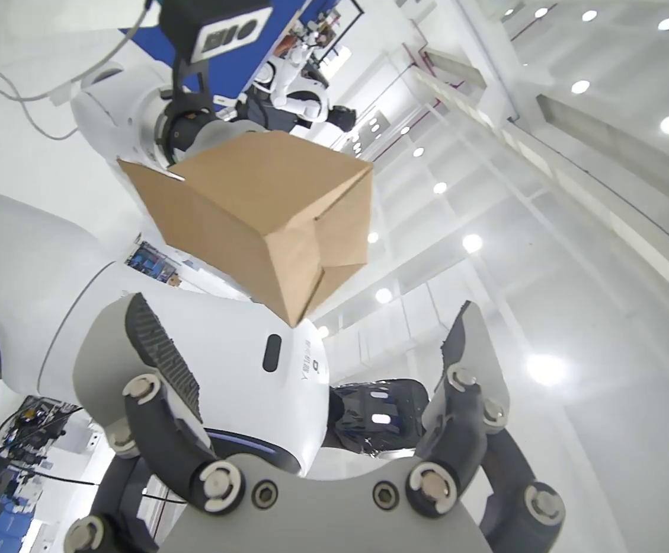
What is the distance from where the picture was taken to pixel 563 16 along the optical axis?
5.451 metres

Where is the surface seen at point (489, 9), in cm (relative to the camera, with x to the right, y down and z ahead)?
(262.5, -453.2, 479.8)

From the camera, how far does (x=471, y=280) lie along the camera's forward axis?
15.241ft

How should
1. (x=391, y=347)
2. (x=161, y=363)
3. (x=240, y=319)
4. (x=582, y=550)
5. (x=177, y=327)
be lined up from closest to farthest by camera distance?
(x=161, y=363) → (x=177, y=327) → (x=240, y=319) → (x=582, y=550) → (x=391, y=347)

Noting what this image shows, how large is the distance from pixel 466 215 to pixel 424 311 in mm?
1990

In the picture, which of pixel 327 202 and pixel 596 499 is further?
pixel 596 499

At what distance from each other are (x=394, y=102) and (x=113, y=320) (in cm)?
978.3

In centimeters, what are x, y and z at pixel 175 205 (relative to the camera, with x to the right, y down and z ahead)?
(-10.3, -4.7, 18.2)

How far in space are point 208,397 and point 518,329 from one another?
4.273 m

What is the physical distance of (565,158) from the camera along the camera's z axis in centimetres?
417.3

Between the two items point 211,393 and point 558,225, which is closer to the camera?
point 211,393

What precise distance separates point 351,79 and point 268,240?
904.5cm

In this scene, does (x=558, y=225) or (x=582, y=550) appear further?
(x=558, y=225)

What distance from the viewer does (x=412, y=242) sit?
6017mm

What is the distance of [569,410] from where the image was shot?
287.2cm

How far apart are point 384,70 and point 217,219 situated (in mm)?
9467

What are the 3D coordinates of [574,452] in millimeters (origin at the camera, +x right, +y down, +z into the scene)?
(2426, 1755, 2625)

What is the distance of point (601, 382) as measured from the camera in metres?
2.815

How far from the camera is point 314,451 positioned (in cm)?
45.4

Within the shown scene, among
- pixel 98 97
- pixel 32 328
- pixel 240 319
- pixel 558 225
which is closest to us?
pixel 98 97

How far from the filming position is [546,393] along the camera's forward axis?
10.203 ft

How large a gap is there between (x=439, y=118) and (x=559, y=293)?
5830 mm

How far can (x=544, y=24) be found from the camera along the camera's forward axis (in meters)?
5.741
